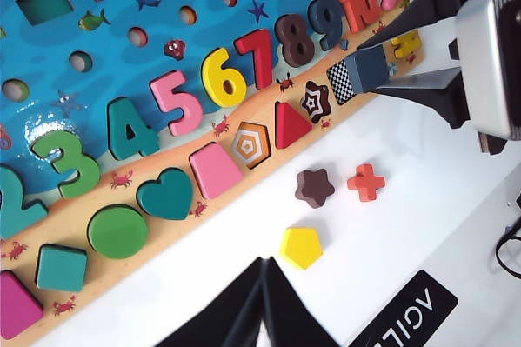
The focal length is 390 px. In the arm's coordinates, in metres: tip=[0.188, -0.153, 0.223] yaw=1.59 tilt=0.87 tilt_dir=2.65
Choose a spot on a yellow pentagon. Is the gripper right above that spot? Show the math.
Yellow pentagon: pixel (300, 250)
Going straight down, the gripper lands at: (175, 295)
Gap right in the image: about 0.093 m
Gap up in the image: about 0.035 m
Image right, in the arm's axes = (cos(yaw), sin(yaw)) = (cos(1.59), sin(1.59)) = (-0.019, 1.000)
Image up, in the arm's axes = (-sin(yaw), cos(yaw)) = (-1.000, -0.019)
Move = gap right * image right + gap up * image up = 0.093 * (-0.019, 1.000) + 0.035 * (-1.000, -0.019) = (-0.037, 0.092) m
New position = tip + move = (0.188, -0.153) + (-0.037, 0.092) = (0.151, -0.061) m
Distance to move = sqrt((-0.037)^2 + 0.092^2) = 0.099 m
Lined up (within 0.02 m)? 0.099 >= 0.02, so no
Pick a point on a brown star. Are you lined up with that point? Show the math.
Brown star: pixel (314, 190)
Going straight down, the gripper lands at: (175, 295)
Gap right in the image: about 0.106 m
Gap up in the image: about 0.086 m
Image right, in the arm's axes = (cos(yaw), sin(yaw)) = (cos(1.59), sin(1.59)) = (-0.019, 1.000)
Image up, in the arm's axes = (-sin(yaw), cos(yaw)) = (-1.000, -0.019)
Move = gap right * image right + gap up * image up = 0.106 * (-0.019, 1.000) + 0.086 * (-1.000, -0.019) = (-0.088, 0.104) m
New position = tip + move = (0.188, -0.153) + (-0.088, 0.104) = (0.100, -0.049) m
Distance to move = sqrt((-0.088)^2 + 0.104^2) = 0.136 m
Lined up (within 0.02 m)? 0.136 >= 0.02, so no
